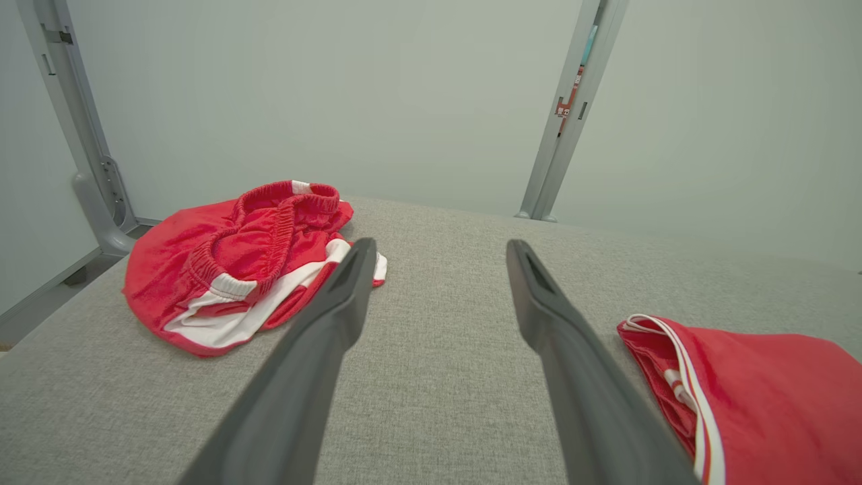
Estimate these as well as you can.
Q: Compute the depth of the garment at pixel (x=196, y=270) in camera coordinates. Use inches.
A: 8.2 inches
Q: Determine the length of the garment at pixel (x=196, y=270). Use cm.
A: 19.6 centimetres
